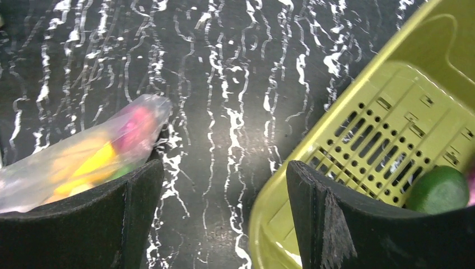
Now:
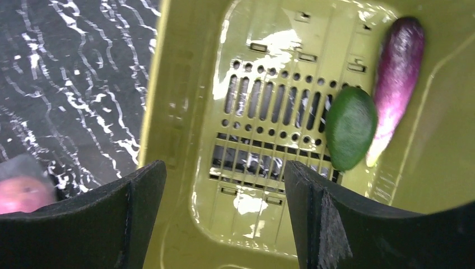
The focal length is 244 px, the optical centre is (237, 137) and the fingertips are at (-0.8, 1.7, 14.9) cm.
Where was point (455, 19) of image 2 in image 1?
out of view
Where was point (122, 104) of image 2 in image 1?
[250, 83]
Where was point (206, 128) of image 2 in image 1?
[314, 138]
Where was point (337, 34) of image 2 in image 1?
[446, 126]
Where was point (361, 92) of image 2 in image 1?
[460, 175]
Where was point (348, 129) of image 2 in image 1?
[443, 196]
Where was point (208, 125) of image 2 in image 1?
[317, 137]
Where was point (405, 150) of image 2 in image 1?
out of view
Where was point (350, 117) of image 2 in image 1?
[449, 187]
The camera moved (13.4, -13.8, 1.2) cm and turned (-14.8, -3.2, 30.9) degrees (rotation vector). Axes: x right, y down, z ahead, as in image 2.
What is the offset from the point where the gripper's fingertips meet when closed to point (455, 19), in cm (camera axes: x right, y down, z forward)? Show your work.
Match in image 1: out of view, so can't triangulate
Depth ≈ 23.2 cm
Right of the camera ≈ 21.0 cm
Down from the camera ≈ -11.3 cm
Offset = (right, down, depth) − fingertips = (21.0, -11.3, 23.2) − (-0.8, 1.7, 14.9) = (21.8, -13.0, 8.3) cm
Between the fingers? no
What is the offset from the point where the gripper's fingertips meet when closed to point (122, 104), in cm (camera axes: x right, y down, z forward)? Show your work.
Match in image 1: (250, 83)
Lens distortion: small
Corrected for the turn = (250, 83) rotated by (14.8, 3.2, -30.9) degrees = (215, 12)
Parallax in x = 215 − 122 = 93 px
Pixels from centre = 215 − 237 = -22 px
Depth = (focal length × move right − pixels from centre × move ahead) / parallax = (244 × 13.4 − (-22) × 1.2) / 93 = (3269.6 − (-26.4)) / 93 = 3296 / 93 = 35.4 cm
Right of the camera ≈ -16.9 cm
Down from the camera ≈ -4.8 cm
Offset = (right, down, depth) − fingertips = (-16.9, -4.8, 35.4) − (-0.8, 1.7, 14.9) = (-16.1, -6.5, 20.5) cm
Between the fingers? no
